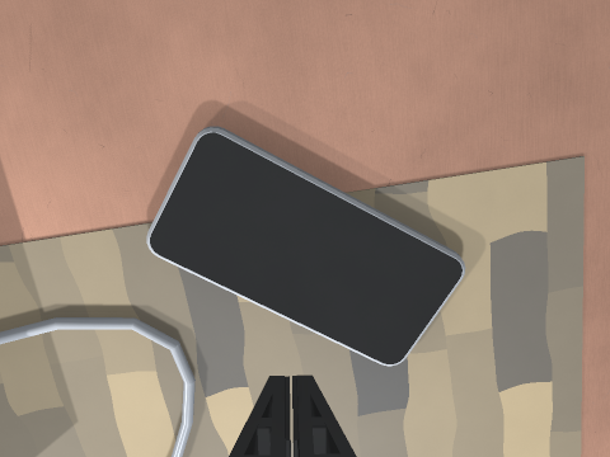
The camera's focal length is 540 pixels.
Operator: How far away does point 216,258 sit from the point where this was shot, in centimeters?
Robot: 26.5cm from the camera.
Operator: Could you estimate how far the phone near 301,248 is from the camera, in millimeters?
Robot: Roughly 265mm.
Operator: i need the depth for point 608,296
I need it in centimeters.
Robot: Its depth is about 29.0cm.
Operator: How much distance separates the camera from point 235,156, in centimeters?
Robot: Close to 24.8cm.
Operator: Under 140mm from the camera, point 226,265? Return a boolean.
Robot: False
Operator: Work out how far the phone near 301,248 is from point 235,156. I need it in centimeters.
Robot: Just about 5.5cm.
